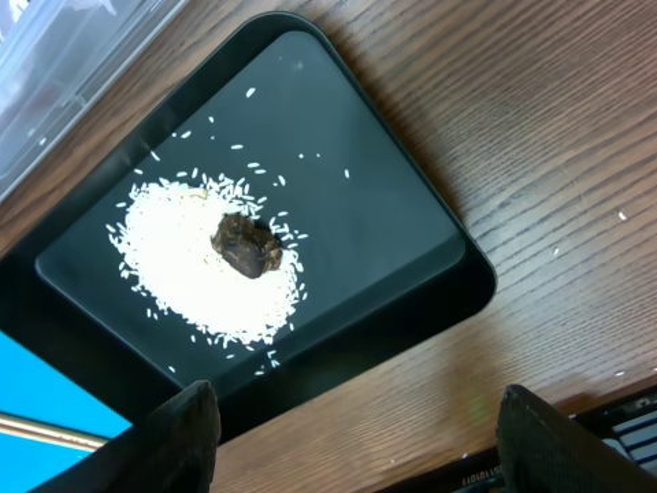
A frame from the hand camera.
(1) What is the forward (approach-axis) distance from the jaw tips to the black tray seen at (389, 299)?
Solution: 7.3 inches from the fingertips.
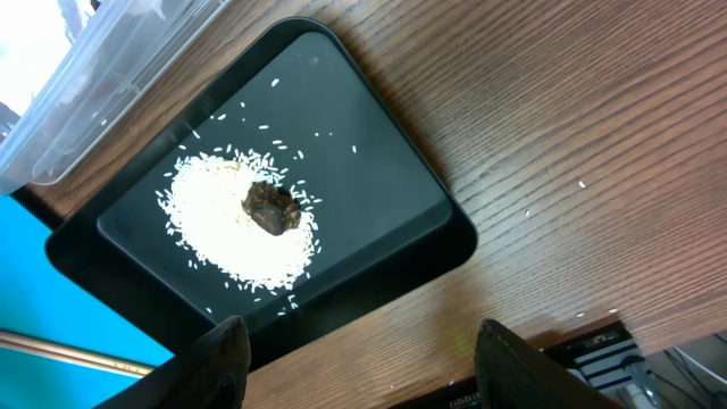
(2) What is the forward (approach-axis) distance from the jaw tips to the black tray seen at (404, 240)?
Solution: 7.1 inches from the fingertips.
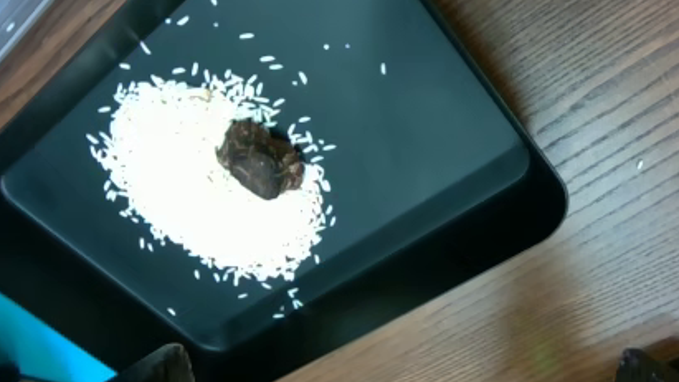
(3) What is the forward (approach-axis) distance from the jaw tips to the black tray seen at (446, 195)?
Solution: 7.2 inches from the fingertips.
